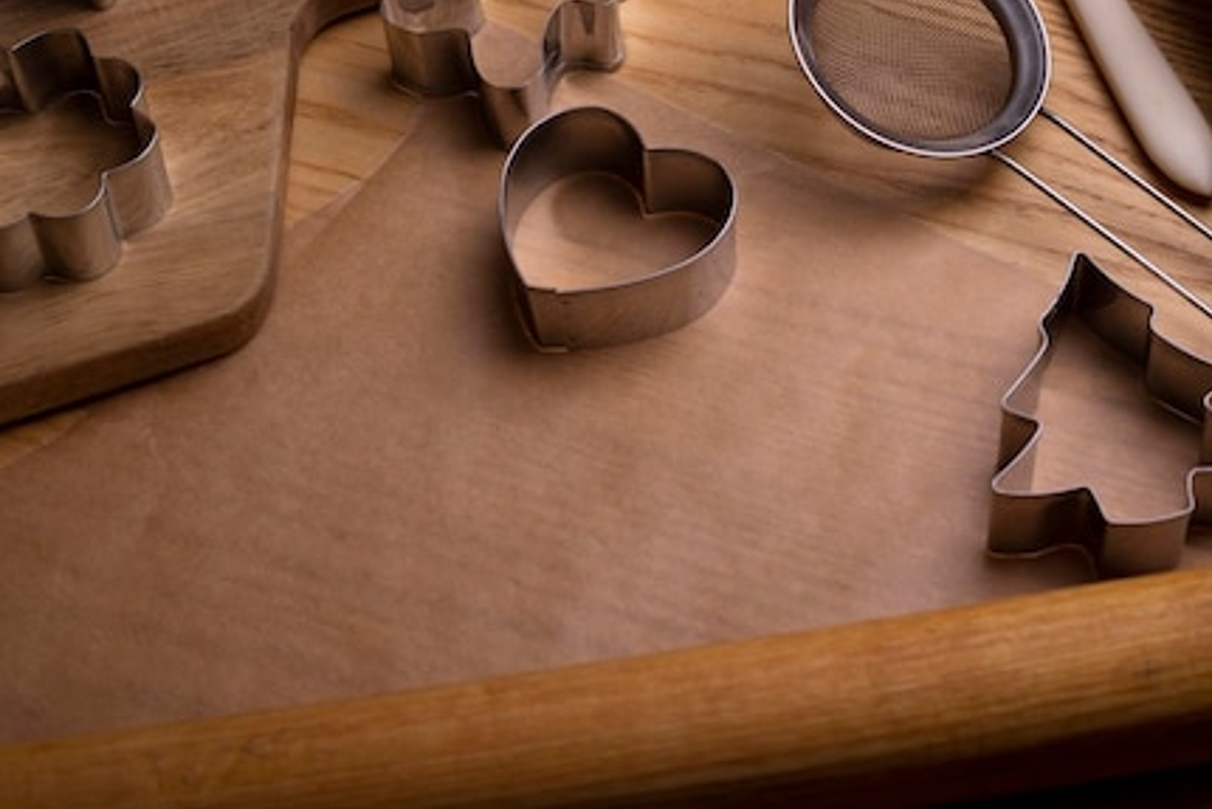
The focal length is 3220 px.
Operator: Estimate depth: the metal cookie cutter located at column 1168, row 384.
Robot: 75.0 centimeters
